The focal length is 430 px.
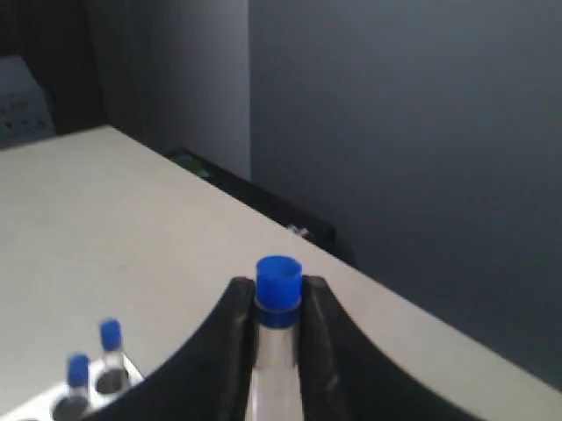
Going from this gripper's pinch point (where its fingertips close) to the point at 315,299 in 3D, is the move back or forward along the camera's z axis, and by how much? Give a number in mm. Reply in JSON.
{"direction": "back", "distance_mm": 20}

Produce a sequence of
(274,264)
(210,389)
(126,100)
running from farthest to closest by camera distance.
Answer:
1. (126,100)
2. (274,264)
3. (210,389)

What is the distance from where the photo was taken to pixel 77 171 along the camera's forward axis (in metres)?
0.70

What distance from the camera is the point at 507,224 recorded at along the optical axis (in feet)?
2.12

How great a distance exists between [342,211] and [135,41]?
94.4 cm

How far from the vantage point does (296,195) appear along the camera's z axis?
1.03 metres

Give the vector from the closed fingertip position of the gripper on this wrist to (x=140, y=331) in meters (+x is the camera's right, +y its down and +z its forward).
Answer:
(-0.133, 0.102, 0.297)

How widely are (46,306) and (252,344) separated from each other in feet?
1.36

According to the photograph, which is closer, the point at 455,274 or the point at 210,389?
the point at 210,389

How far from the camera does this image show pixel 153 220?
585 mm

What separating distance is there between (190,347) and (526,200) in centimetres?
64.7

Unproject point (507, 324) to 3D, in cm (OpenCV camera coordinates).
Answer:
(36.2, 21.1, 69.4)

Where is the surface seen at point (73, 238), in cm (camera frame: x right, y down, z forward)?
(-25.7, 5.9, 54.3)

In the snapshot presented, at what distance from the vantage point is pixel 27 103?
137.8cm

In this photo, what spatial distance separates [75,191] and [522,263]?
668 millimetres

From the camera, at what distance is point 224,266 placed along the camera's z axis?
0.51 metres

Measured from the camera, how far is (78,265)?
1.633 feet

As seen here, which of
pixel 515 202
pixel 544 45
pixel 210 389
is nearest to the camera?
pixel 210 389

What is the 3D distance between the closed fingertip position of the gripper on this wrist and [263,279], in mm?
17

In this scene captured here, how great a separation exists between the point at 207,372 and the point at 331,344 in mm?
24

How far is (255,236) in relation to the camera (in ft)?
1.85

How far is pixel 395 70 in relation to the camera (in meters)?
0.71

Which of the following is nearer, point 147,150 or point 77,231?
point 77,231

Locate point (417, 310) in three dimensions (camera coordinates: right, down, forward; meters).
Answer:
(0.146, 0.126, 0.461)

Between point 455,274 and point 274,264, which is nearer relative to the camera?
point 274,264

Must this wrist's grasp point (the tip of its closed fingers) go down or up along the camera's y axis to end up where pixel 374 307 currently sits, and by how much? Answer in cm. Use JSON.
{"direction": "down", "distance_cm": 9.2}

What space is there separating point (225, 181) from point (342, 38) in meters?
0.52
